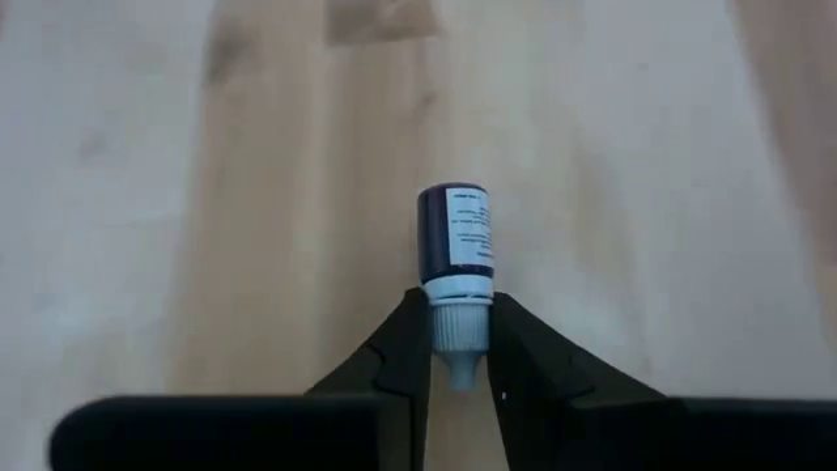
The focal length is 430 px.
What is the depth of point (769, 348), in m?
0.107
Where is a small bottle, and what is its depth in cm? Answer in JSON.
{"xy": [454, 216], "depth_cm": 10.0}
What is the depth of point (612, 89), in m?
0.132
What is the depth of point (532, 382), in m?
0.071
